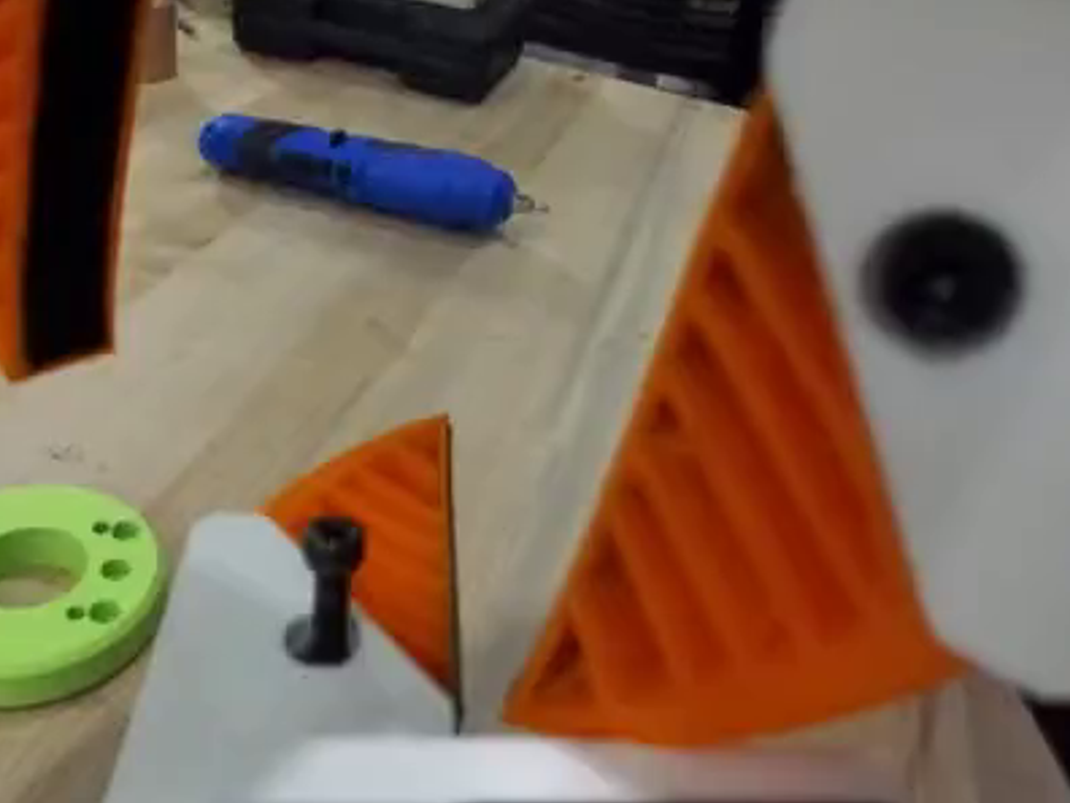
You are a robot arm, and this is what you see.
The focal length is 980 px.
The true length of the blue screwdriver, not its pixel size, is 21.8 cm.
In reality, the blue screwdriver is 4.6 cm wide.
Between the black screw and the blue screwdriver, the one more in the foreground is the black screw.
